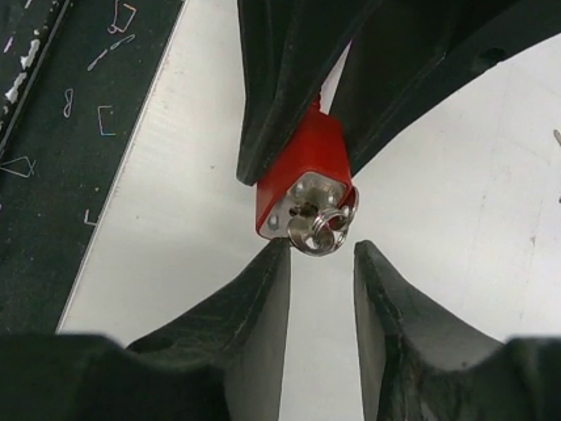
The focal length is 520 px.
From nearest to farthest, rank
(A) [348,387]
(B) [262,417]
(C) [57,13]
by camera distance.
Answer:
(B) [262,417], (C) [57,13], (A) [348,387]

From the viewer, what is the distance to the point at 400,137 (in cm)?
26.9

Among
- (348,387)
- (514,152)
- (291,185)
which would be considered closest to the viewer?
(291,185)

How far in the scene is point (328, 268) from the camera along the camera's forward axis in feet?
0.812

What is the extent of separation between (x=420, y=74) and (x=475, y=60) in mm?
15

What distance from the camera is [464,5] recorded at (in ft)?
0.411

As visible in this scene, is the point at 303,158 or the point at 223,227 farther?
the point at 223,227

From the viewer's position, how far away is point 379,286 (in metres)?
0.104

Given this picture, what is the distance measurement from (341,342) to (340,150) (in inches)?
4.91

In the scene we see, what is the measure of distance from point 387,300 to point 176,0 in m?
0.197

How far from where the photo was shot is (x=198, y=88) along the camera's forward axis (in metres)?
0.227

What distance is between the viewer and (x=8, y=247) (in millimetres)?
212

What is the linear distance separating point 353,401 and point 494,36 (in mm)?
187

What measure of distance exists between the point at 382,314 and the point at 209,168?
15.1 cm

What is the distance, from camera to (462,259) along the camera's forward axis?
280 millimetres

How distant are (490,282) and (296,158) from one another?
189mm

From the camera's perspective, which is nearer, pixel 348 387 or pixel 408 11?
pixel 408 11

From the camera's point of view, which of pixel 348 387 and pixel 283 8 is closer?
pixel 283 8

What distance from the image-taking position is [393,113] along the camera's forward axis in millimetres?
146

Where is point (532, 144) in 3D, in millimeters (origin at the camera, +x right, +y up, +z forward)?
(159, 41, 309)

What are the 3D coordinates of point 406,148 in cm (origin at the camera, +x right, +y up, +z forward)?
(6.8, 3.3, 27.0)

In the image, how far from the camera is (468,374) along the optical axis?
0.139 ft

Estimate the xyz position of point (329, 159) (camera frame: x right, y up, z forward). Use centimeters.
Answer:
(1.4, 1.5, 14.8)
